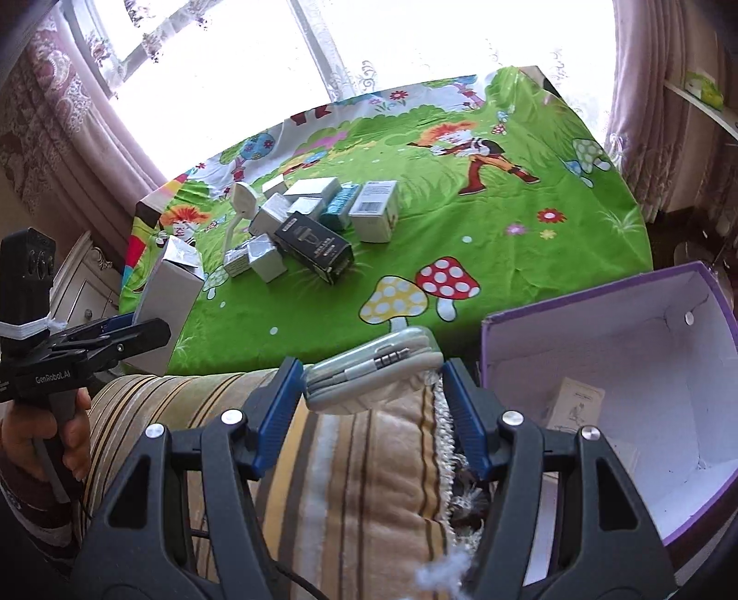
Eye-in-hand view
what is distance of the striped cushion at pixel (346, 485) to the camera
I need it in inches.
The depth is 4.7 inches.

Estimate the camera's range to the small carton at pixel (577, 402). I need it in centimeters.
The camera is 19.9 centimeters from the small carton at pixel (577, 402).

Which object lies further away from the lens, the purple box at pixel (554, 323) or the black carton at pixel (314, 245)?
The black carton is the more distant one.

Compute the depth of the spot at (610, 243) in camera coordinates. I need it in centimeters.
I'd estimate 21.7 centimeters.

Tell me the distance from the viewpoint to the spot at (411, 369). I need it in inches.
Roughly 4.2 inches from the viewpoint.

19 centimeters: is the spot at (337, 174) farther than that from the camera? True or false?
true

